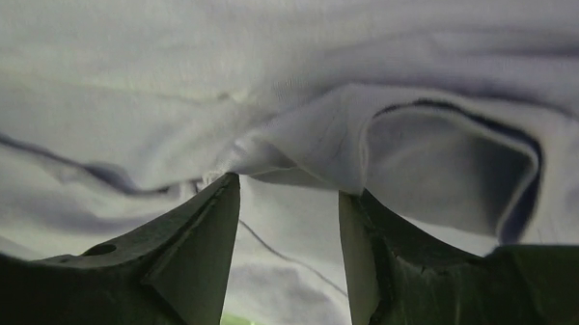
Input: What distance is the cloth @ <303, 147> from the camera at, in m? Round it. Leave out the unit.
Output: 0.14
